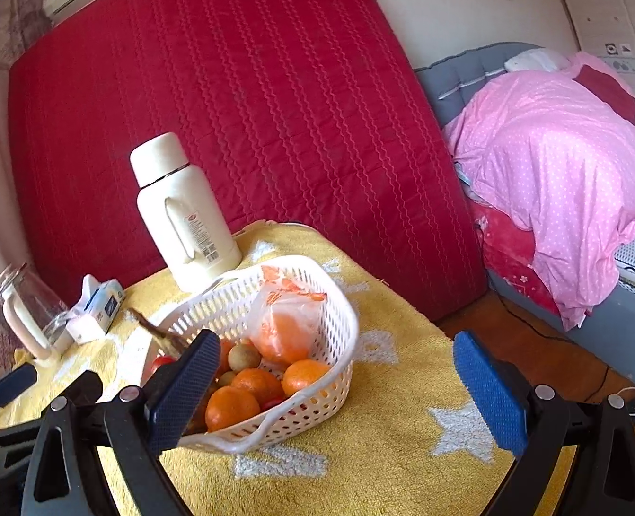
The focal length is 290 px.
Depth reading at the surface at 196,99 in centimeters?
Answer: Roughly 83.4 cm
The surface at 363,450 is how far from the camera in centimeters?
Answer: Roughly 15.5 cm
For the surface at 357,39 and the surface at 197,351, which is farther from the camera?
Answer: The surface at 357,39
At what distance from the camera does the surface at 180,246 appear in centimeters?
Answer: Roughly 37.9 cm
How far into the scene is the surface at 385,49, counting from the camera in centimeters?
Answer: Roughly 91.5 cm
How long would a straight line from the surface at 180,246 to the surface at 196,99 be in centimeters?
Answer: Roughly 73.4 cm
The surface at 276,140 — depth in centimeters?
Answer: Roughly 91.0 cm
